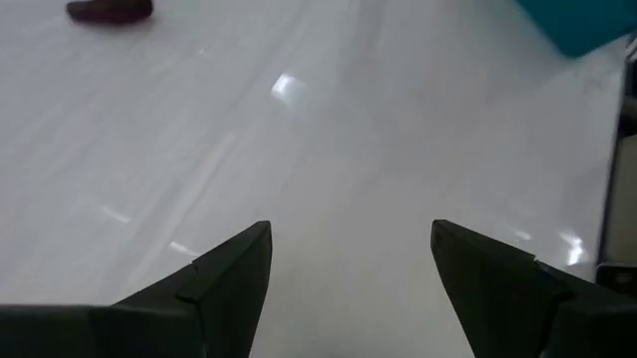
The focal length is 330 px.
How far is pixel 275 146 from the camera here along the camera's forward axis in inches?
9.94

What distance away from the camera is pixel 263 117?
0.841ft

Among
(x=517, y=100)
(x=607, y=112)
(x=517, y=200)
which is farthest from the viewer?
(x=607, y=112)

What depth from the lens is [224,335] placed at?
0.222 ft

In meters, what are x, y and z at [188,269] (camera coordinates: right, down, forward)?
(-0.028, 0.020, 0.071)

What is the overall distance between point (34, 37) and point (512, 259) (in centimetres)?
31.4

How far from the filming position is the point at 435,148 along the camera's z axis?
0.288 meters

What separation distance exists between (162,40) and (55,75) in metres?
0.076

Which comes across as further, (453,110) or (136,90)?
(453,110)

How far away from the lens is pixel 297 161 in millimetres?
254

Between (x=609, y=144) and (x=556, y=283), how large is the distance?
391mm

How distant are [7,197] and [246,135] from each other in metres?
0.153

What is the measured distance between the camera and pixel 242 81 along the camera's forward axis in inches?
10.26

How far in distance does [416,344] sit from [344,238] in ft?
0.312

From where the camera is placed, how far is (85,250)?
0.668 feet

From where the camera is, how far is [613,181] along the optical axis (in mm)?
330

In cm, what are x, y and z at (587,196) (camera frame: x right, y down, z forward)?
(26.7, 1.7, 31.7)

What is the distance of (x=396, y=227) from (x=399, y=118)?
96 millimetres

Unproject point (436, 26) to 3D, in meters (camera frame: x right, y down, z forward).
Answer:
(0.120, -0.155, 0.329)

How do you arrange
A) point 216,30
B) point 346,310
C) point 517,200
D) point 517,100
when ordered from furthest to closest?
point 517,100
point 517,200
point 216,30
point 346,310

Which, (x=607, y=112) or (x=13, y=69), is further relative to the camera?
(x=607, y=112)

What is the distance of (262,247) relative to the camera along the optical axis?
9.3cm

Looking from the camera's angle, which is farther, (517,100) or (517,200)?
(517,100)
